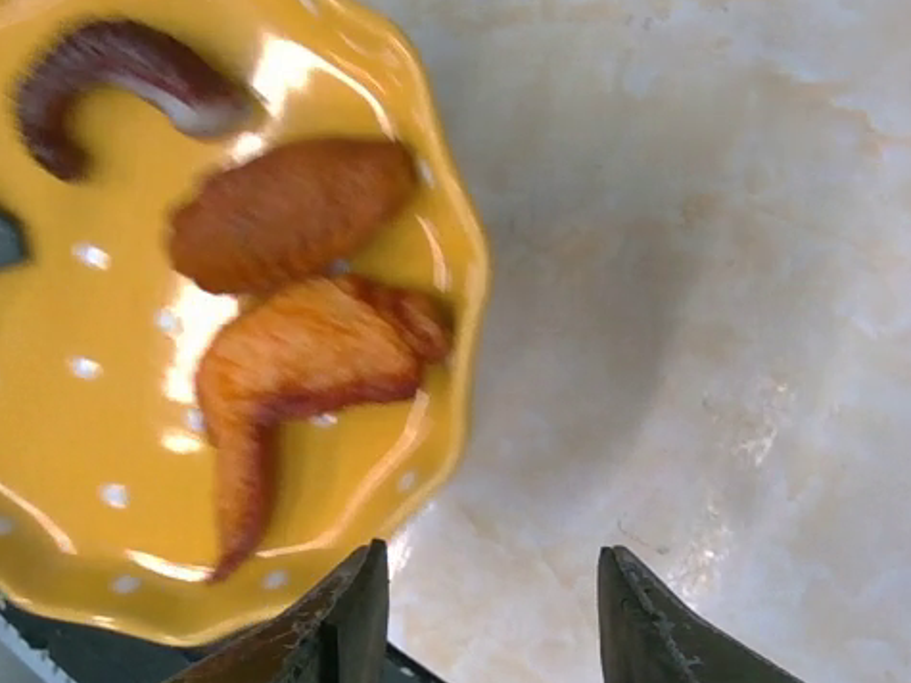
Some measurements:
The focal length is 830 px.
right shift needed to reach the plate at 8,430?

no

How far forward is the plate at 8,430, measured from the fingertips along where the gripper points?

3.2 in in the pointing direction.

